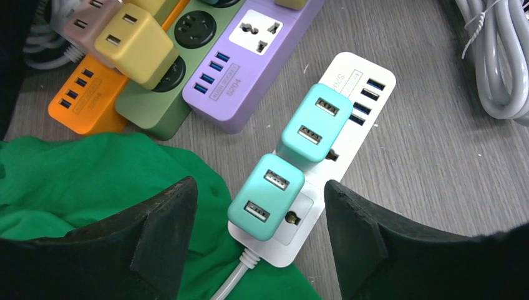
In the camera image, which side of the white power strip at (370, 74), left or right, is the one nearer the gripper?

left

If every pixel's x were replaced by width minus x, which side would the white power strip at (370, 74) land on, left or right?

left

